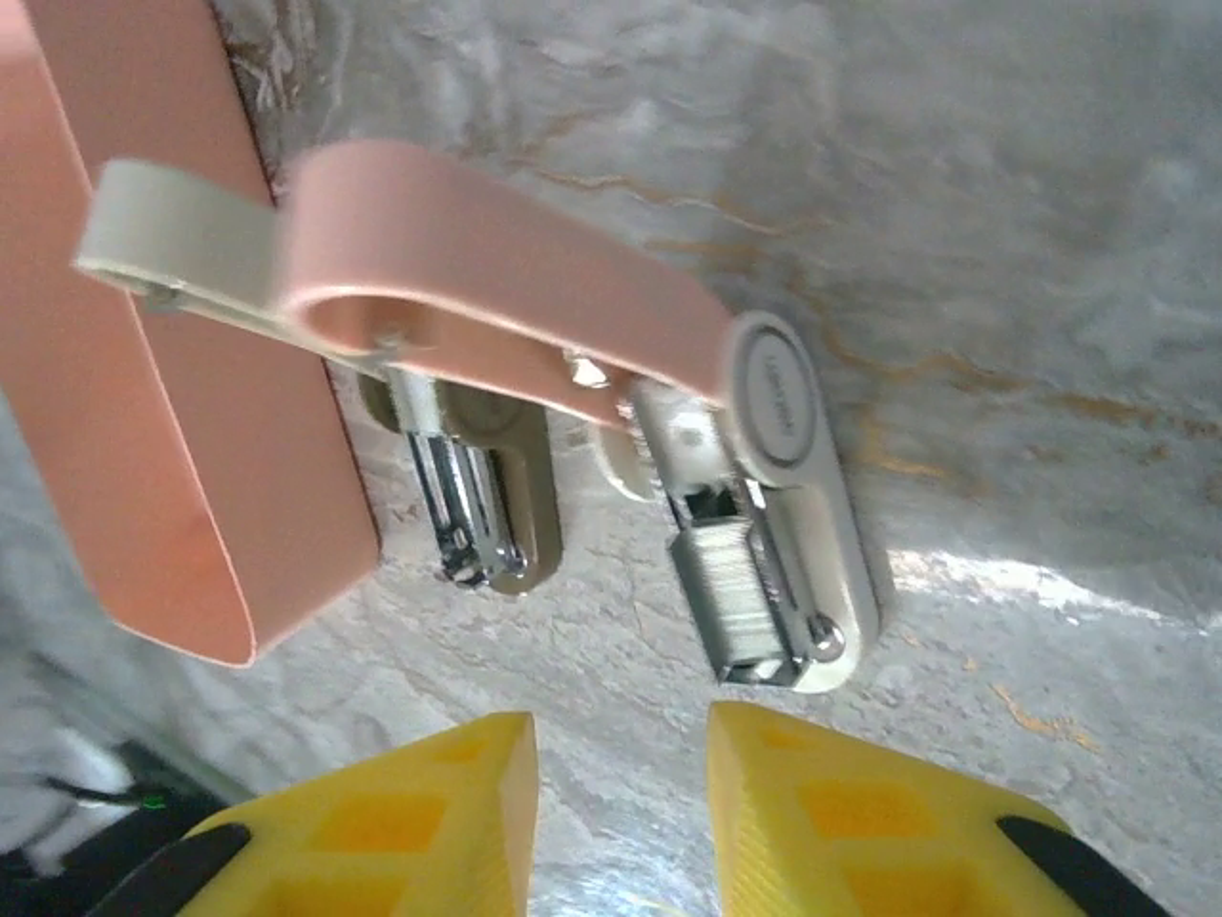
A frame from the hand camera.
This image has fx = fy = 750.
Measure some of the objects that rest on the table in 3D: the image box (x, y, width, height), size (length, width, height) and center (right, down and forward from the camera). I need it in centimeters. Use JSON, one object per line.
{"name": "pink stapler", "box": [265, 141, 613, 551], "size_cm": [9.1, 2.7, 7.1], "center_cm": [0.4, 0.4, 10.1]}

